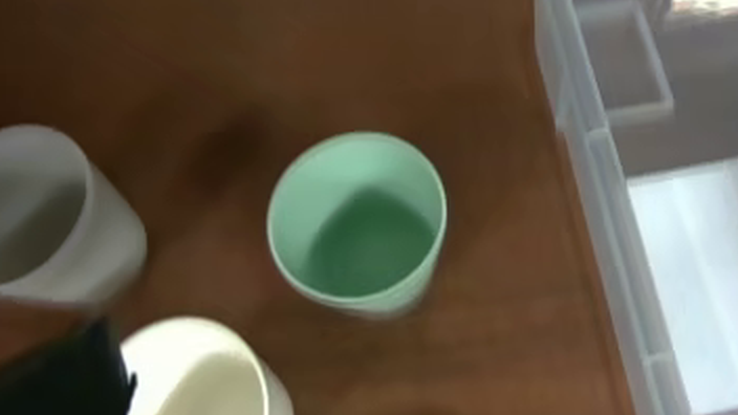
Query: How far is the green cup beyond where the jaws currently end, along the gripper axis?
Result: It's 0.230 meters.
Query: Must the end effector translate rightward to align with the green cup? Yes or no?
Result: no
